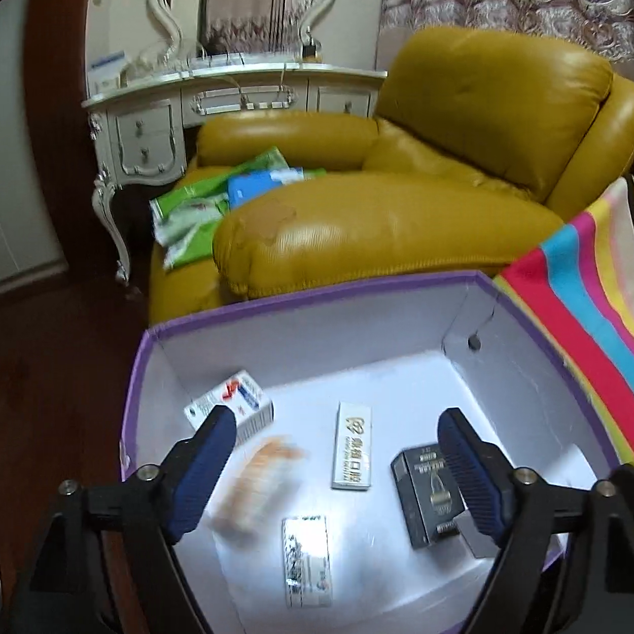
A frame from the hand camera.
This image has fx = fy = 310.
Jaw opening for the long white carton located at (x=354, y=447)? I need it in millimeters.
31mm
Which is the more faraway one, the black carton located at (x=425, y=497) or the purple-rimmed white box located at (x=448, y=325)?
The purple-rimmed white box
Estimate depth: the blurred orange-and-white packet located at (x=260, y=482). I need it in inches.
8.5in
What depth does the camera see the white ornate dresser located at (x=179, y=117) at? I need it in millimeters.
792mm
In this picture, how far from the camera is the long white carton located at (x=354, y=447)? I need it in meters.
0.255m
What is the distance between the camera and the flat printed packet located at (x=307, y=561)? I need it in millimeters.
179mm
